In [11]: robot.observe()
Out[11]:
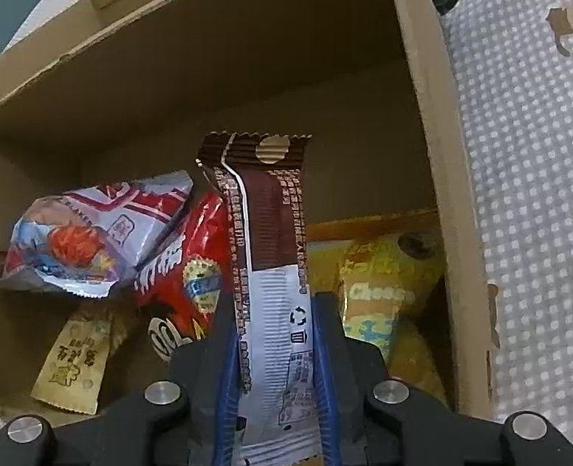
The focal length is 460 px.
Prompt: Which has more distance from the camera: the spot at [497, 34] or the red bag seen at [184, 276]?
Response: The more distant is the spot at [497, 34].

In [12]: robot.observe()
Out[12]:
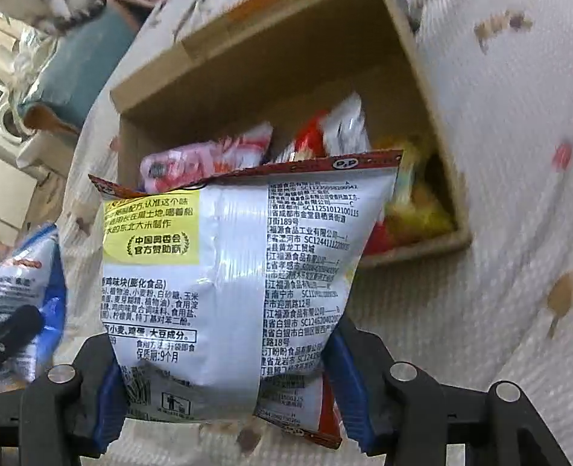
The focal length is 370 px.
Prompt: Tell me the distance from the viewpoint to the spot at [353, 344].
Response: It's 3.6 in away.

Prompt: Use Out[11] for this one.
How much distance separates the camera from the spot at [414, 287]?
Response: Depth: 6.4 in.

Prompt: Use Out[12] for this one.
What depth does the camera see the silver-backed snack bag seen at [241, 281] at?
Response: Close to 3.4 in.

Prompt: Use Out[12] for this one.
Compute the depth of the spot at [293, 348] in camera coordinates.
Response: I'd estimate 3.6 in.

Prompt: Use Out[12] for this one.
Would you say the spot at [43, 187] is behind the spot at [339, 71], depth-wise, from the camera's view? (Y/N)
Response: Y

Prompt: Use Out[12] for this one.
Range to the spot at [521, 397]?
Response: 2.7 in from the camera.

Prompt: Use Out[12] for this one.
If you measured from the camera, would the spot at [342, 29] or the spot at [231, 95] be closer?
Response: That's the spot at [342, 29].

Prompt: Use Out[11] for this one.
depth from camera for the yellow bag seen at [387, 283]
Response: The camera is 6.4 in from the yellow bag seen at [387, 283].

